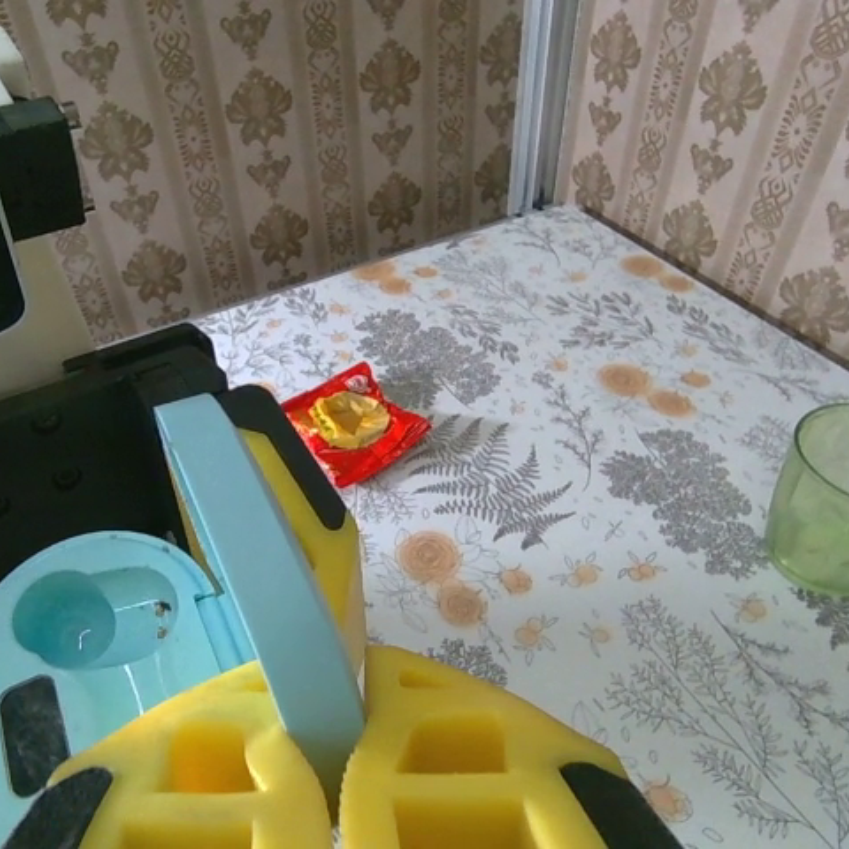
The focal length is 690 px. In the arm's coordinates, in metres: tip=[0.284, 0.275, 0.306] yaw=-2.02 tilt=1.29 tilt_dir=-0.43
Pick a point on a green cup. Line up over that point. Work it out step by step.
Green cup: pixel (833, 496)
Where the gripper would land: (334, 687)
Error right in the image ≈ 0.249 m
Error up in the image ≈ 0.192 m
Image right, in the arm's axes = (cos(yaw), sin(yaw)) = (cos(-2.02), sin(-2.02)) = (-0.434, -0.901)
Image up, in the arm's axes = (-sin(yaw), cos(yaw)) = (0.901, -0.434)
Move = error right × image right + error up × image up = 0.249 × (-0.434, -0.901) + 0.192 × (0.901, -0.434) = (0.065, -0.308) m
Goal = tip + move = (0.284, 0.275) + (0.065, -0.308) = (0.349, -0.033) m
Length of the move = √(0.065² + (-0.308)²) = 0.315 m
Already lined up (within 0.02 m)? 0.315 ≥ 0.02, so no
